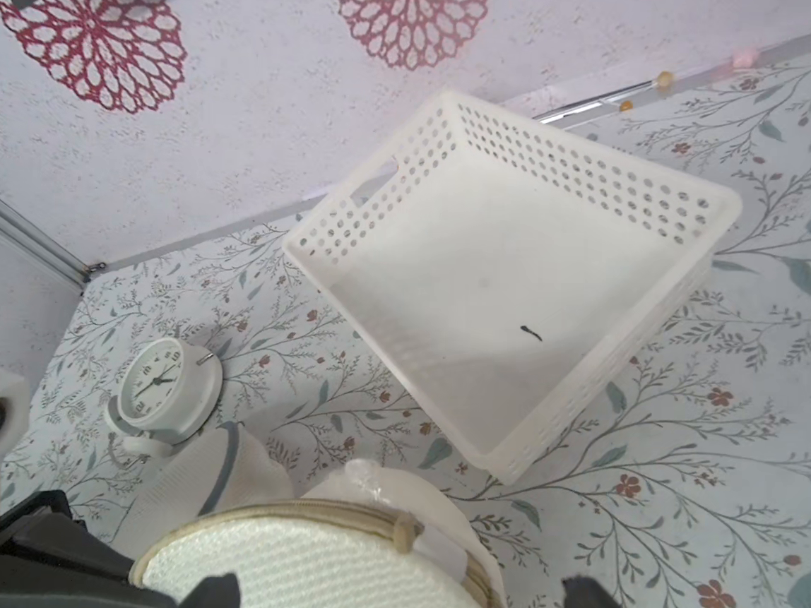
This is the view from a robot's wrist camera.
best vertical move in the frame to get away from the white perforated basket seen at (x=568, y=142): down
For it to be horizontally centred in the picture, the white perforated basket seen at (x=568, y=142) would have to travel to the left.
